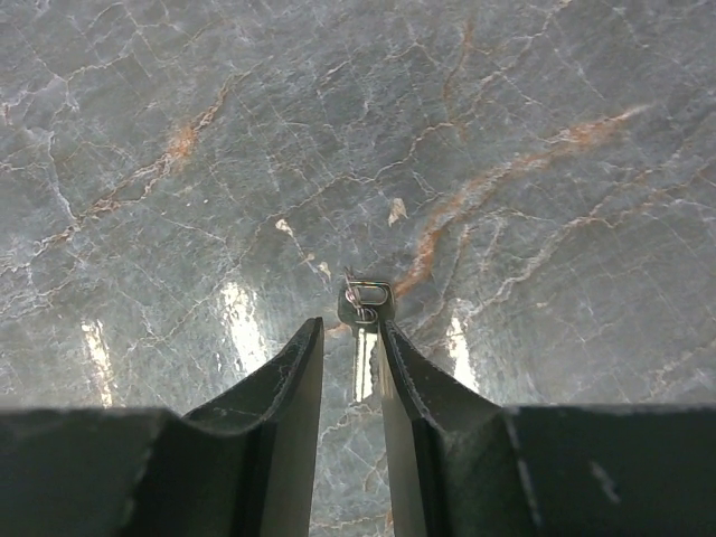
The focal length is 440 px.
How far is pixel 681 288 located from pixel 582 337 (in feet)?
0.136

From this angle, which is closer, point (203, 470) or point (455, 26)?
point (203, 470)

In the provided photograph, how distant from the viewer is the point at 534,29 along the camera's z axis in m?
0.165

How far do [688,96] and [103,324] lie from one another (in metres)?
0.258

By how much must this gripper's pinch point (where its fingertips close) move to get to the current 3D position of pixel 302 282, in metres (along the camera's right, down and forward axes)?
(-0.021, -0.015, 0.037)

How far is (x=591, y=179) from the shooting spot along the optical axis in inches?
6.62

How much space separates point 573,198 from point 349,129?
0.092 metres

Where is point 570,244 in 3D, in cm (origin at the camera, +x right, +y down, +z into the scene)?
(8.4, -1.0, 17.1)

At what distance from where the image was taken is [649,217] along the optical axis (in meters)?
0.167

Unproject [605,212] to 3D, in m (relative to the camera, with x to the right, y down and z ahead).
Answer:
(0.097, -0.022, 0.169)

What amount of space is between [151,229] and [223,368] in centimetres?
6.9

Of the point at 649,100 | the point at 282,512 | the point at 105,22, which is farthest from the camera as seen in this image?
the point at 105,22

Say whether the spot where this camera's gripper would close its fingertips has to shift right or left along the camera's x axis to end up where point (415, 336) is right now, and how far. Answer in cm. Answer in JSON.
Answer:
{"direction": "right", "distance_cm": 2.7}

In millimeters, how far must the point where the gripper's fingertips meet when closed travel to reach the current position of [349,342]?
39

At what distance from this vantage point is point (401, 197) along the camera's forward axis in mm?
177

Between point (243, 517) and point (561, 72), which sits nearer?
point (243, 517)

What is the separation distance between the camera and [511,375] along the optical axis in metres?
0.180

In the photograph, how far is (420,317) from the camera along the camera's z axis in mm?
182

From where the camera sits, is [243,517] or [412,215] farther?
[412,215]

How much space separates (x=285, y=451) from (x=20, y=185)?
7.84 inches

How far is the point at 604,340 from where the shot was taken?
0.174m

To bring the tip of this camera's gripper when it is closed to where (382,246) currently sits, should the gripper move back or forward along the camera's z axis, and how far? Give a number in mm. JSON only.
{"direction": "forward", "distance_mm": 31}

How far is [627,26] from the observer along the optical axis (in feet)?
0.528

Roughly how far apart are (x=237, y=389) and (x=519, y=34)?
0.162 meters

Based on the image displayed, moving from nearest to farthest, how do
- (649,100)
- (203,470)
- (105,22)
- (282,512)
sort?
(203,470)
(282,512)
(649,100)
(105,22)

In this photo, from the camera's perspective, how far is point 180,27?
180 mm

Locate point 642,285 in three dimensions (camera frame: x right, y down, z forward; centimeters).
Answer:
(11.2, 0.6, 17.0)
